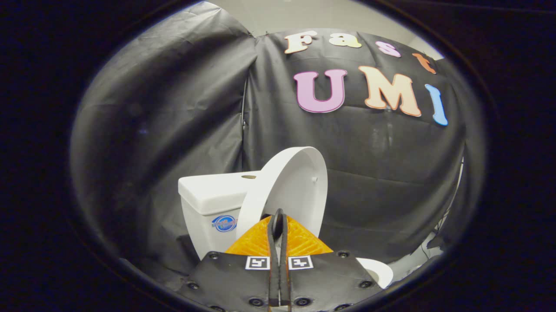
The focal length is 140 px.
How far is pixel (264, 244) from me, looking through this camera?

8.5 centimetres

Straight-line distance, pixel (368, 136) to pixel (321, 145)?

24.1 centimetres

Need to know if pixel (189, 144) is further from the camera than pixel (321, 145).

no

What distance is pixel (290, 59) from the camera at?

70.7 centimetres

